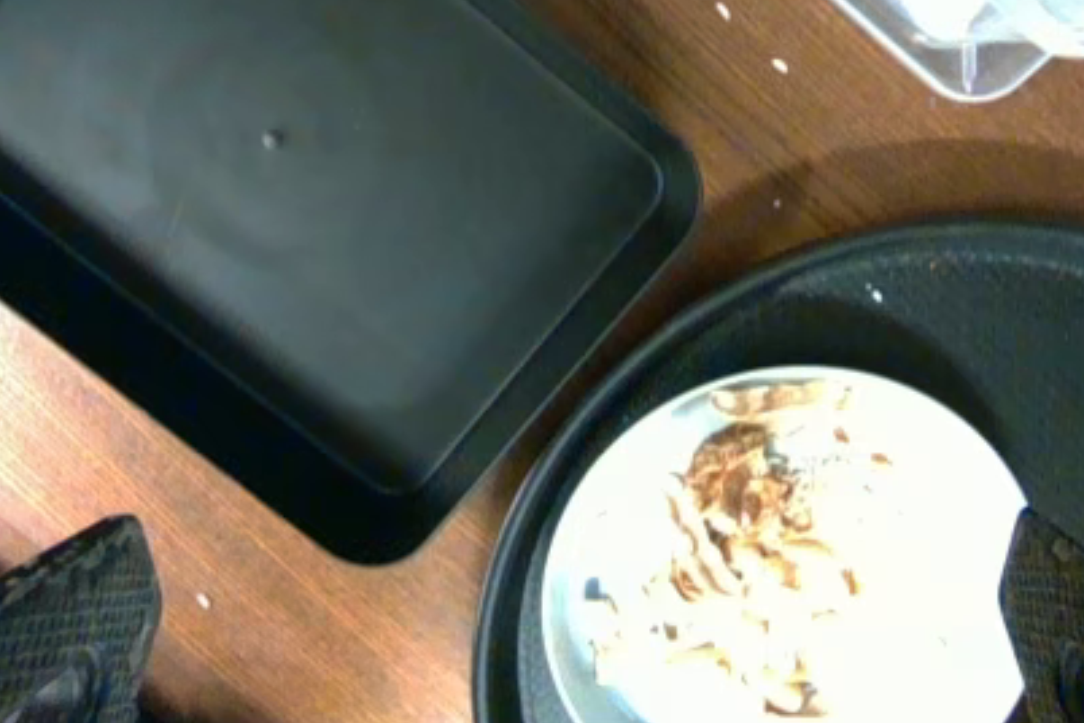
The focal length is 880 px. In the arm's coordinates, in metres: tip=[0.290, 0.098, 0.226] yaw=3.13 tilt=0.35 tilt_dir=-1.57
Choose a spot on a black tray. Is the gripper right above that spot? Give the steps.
Black tray: at (144, 60)
Going straight down, the gripper lands at: (588, 270)
Offset right in the image ≈ -0.165 m
Offset up in the image ≈ 0.077 m
Image right, in the arm's axes = (cos(yaw), sin(yaw)) = (cos(3.13), sin(3.13)) = (-1.000, 0.012)
Image up, in the arm's axes = (-sin(yaw), cos(yaw)) = (-0.012, -1.000)
Move = offset right × image right + offset up × image up = -0.165 × (-1.000, 0.012) + 0.077 × (-0.012, -1.000) = (0.164, -0.079) m
New position = tip + move = (0.290, 0.098) + (0.164, -0.079) = (0.454, 0.019) m
Length of the move = √(0.164² + (-0.079)²) = 0.182 m
Lined up (within 0.02 m)? 0.182 ≥ 0.02, so no
